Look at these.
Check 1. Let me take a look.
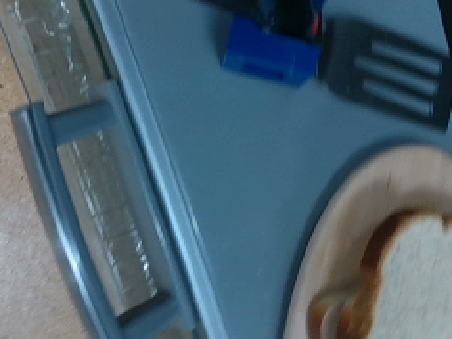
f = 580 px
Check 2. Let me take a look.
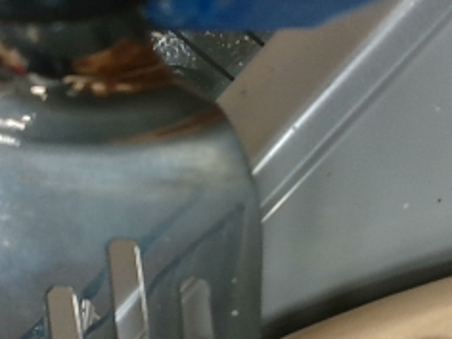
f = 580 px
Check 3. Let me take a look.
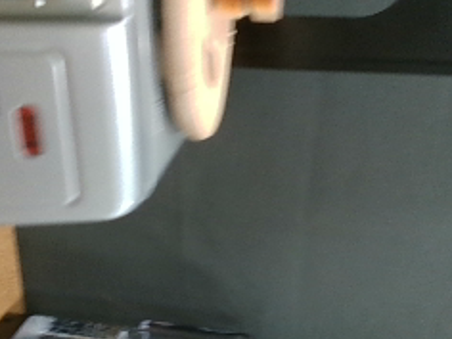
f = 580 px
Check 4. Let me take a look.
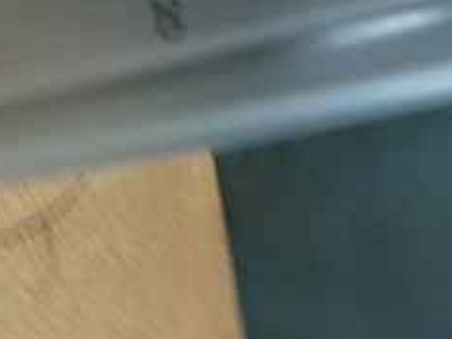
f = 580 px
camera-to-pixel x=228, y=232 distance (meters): 0.456
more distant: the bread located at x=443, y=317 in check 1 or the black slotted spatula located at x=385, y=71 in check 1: black slotted spatula
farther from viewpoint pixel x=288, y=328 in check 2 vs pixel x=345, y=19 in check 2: pixel x=288, y=328 in check 2
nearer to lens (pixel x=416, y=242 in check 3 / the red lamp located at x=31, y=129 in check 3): red lamp located at x=31, y=129 in check 3
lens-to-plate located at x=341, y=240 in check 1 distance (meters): 0.301
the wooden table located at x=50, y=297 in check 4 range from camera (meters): 0.227
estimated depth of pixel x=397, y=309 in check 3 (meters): 0.599
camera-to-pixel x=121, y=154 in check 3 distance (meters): 0.222
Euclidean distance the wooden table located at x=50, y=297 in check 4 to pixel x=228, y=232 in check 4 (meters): 0.239
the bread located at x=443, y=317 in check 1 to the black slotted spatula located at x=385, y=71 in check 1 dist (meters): 0.132
